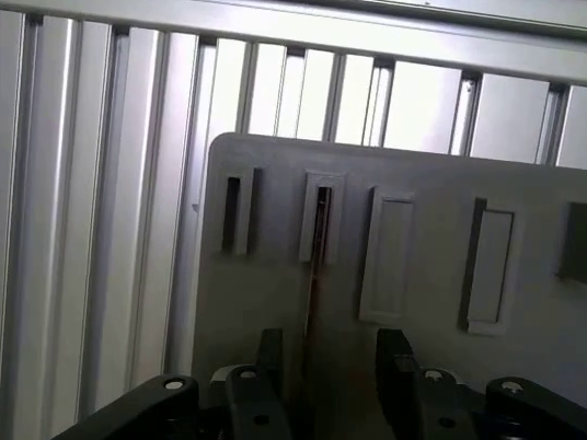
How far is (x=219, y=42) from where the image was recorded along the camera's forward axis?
19.4 cm

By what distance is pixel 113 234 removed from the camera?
0.20 meters

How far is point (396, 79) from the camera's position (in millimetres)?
193

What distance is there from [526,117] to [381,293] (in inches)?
4.01

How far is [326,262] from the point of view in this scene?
0.18 m

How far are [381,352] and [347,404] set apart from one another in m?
0.07

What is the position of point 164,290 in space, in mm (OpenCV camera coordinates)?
(-61, 33, 204)

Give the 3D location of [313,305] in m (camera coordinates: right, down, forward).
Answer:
(0.009, 0.038, 0.193)

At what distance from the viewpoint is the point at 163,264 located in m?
0.20

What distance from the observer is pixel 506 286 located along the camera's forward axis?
0.18m

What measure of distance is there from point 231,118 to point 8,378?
0.17m

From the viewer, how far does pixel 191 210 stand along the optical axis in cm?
20.1

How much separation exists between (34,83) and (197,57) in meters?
0.08

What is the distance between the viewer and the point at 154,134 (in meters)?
0.20

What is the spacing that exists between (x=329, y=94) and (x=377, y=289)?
0.09 metres

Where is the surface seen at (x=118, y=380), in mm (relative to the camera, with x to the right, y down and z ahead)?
(-85, 78, 209)

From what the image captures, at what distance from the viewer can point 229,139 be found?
0.19 metres

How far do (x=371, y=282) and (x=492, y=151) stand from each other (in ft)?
0.26
